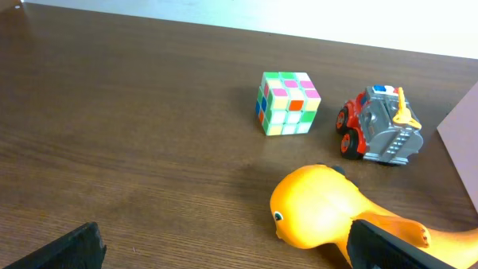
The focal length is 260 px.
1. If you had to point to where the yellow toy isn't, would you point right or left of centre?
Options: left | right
left
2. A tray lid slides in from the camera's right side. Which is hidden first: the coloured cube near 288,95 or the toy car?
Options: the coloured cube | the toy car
the toy car
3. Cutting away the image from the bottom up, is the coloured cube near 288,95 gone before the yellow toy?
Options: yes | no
no
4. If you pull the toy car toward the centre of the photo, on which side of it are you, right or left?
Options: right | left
left
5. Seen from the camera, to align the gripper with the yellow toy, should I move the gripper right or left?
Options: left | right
right
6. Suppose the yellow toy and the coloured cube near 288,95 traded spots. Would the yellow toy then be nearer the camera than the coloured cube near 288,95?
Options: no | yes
no
